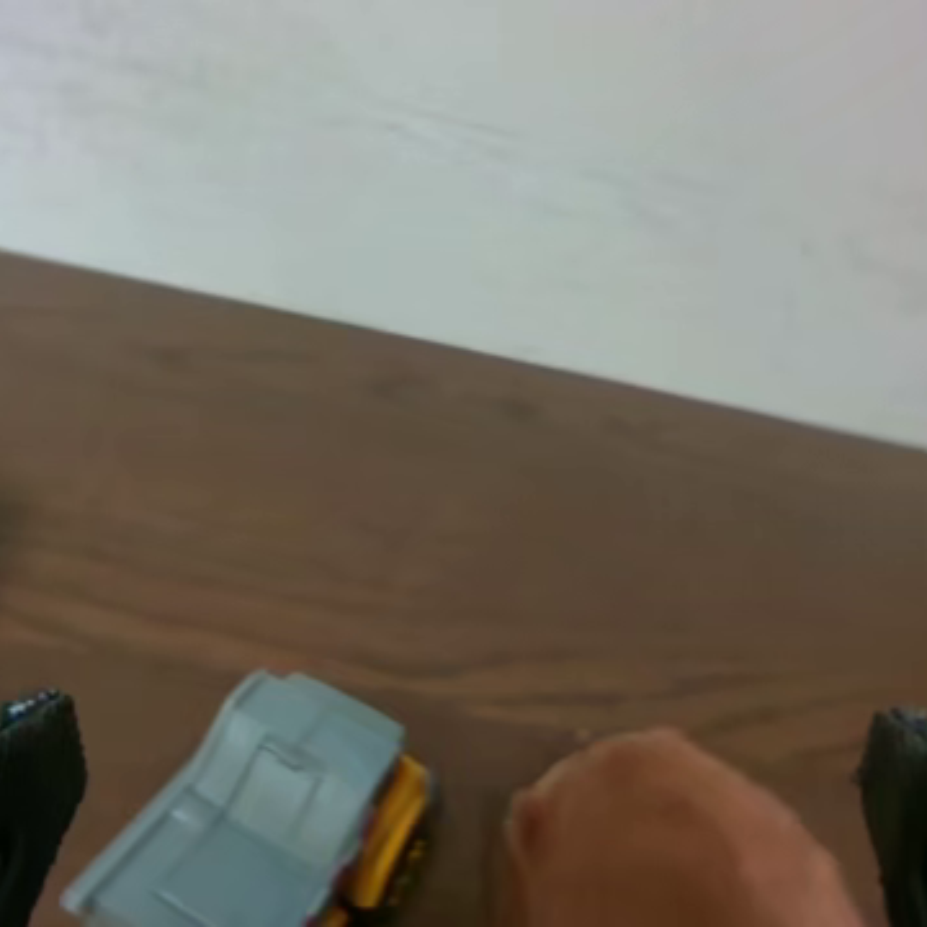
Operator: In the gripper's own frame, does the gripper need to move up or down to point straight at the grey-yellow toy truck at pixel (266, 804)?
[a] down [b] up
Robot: a
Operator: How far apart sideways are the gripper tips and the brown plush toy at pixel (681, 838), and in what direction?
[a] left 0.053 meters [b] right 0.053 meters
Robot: b
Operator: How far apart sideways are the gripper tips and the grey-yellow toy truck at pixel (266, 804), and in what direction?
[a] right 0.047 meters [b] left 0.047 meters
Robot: b
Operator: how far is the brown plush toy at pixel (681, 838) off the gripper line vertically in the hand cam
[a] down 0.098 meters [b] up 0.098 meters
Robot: a
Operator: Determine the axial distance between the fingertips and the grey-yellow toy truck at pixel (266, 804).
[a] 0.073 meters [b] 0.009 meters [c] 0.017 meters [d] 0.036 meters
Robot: a
